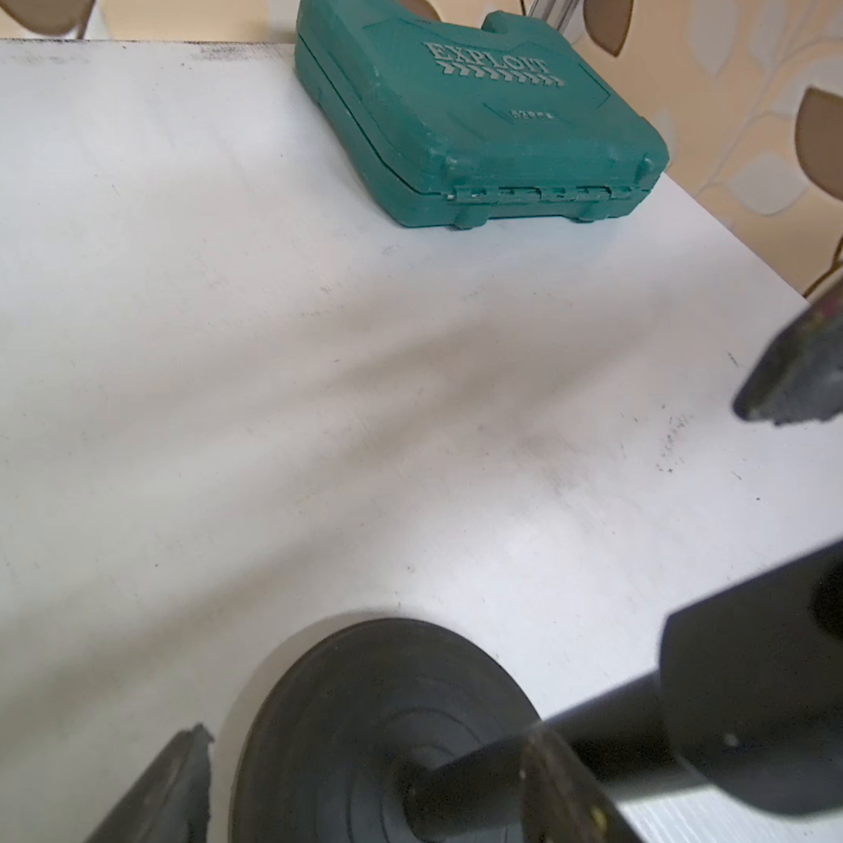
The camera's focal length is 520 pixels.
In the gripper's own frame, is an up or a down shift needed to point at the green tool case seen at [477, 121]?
up

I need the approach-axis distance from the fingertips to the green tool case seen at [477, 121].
0.315 m

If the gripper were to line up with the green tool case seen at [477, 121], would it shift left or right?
right

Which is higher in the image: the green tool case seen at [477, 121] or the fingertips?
the green tool case seen at [477, 121]

